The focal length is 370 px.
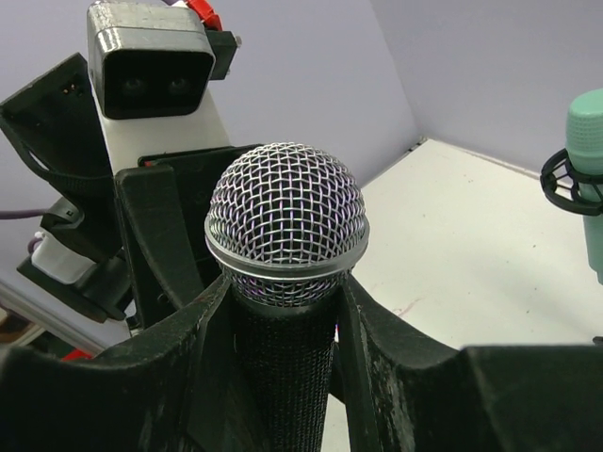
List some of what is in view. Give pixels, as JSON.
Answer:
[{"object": "clip", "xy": [565, 179]}]

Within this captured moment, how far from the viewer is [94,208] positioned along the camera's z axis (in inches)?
10.01

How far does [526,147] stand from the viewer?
2.432 ft

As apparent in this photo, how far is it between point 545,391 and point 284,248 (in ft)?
0.246

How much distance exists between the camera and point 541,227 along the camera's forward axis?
658 millimetres

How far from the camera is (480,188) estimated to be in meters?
0.792

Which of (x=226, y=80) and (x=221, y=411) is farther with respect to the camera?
(x=226, y=80)

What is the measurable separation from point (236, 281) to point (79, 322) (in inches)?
35.34

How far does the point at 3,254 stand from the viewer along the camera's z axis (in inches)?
27.06

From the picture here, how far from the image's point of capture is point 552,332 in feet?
1.750

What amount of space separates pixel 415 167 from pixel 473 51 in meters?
0.314

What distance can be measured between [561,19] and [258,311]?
63.8cm

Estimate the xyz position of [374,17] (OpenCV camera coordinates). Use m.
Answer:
(0.166, -0.497, 0.866)

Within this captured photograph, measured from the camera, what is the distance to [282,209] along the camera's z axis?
0.333ft

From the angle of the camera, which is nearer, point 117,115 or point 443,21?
point 117,115

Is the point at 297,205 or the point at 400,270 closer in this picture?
the point at 297,205

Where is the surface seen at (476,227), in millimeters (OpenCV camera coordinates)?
(341, -1, 729)

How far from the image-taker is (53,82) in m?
0.186
